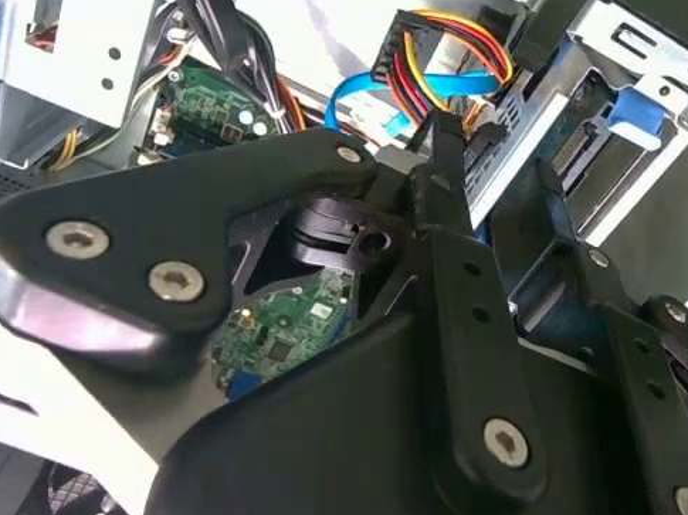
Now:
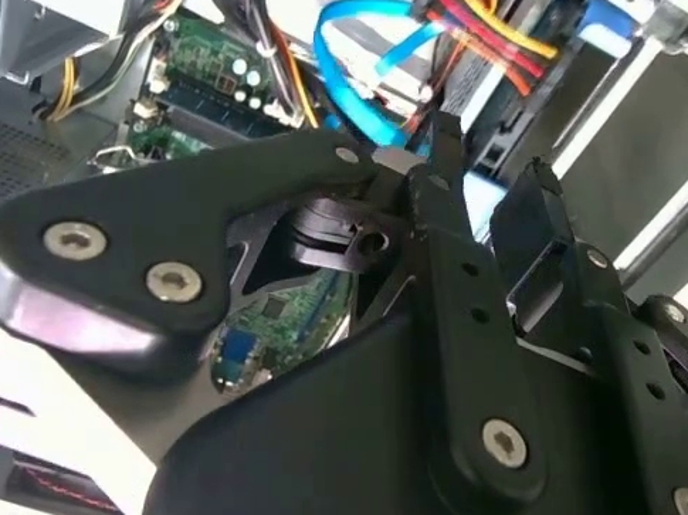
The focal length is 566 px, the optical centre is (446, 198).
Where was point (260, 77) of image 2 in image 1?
[266, 128]
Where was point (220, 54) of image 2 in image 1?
[226, 104]
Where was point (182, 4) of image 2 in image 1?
[187, 55]
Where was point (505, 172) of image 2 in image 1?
hidden
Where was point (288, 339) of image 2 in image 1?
hidden
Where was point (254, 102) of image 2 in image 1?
hidden
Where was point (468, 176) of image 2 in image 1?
hidden
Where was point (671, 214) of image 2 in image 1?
out of view
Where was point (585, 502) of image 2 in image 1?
on the gripper
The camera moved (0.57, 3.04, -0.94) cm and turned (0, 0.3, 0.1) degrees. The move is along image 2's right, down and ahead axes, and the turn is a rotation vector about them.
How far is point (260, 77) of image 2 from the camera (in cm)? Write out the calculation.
Match in image 1: (266, 128)
Lens distortion: small
Corrected for the turn = (266, 128) rotated by (0, -0.3, -0.1) degrees = (263, 128)
Parallax in y = 128 - 77 = 51 px
Pixels from centre = 128 - 198 = -70 px
Depth = (focal length × move down - pixels from centre × move ahead) / parallax = (566 × 3.04 - (-70) × (-0.94)) / 51 = (1720.64 - 65.8) / 51 = 1654.84 / 51 = 32.4 cm
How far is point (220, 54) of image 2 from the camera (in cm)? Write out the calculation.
Match in image 1: (226, 104)
Lens distortion: small
Corrected for the turn = (226, 104) rotated by (0, -0.3, -0.1) degrees = (222, 104)
Parallax in y = 104 - 54 = 50 px
Pixels from centre = 104 - 198 = -94 px
Depth = (focal length × move down - pixels from centre × move ahead) / parallax = (566 × 3.04 - (-94) × (-0.94)) / 50 = (1720.64 - 88.36) / 50 = 1632.28 / 50 = 32.6 cm
